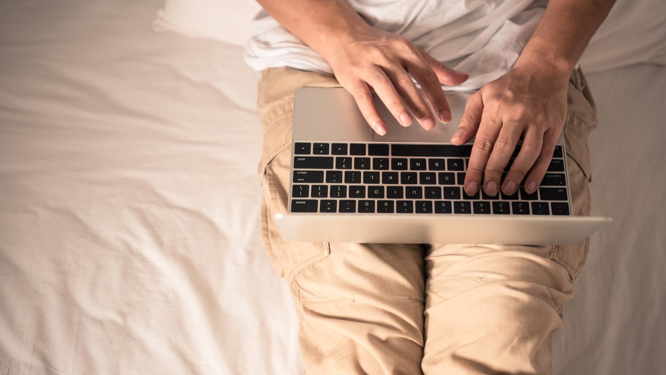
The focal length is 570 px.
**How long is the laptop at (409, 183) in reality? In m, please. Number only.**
0.31

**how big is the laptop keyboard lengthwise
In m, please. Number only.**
0.26

